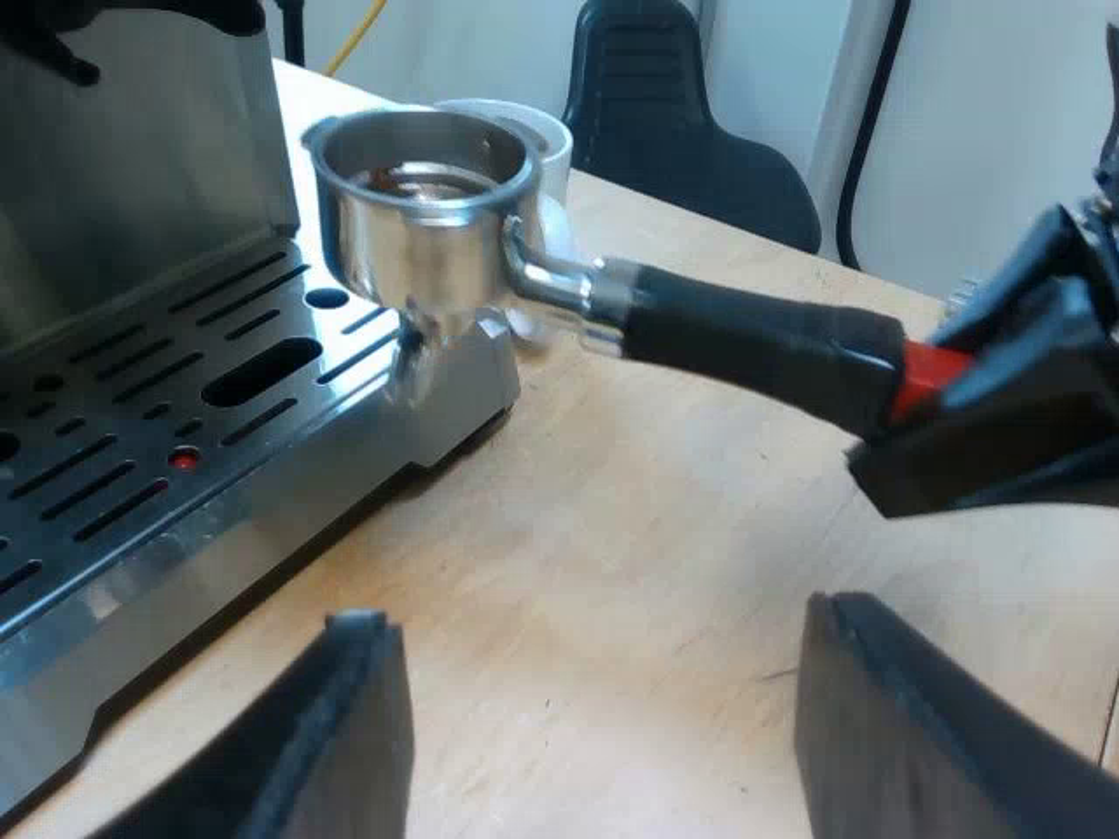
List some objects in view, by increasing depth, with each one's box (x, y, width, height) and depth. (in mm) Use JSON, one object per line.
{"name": "silver espresso machine", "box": [0, 0, 518, 813], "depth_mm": 395}
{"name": "white mug", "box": [435, 98, 138, 108], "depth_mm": 545}
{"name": "black chair", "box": [565, 0, 255, 252], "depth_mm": 1145}

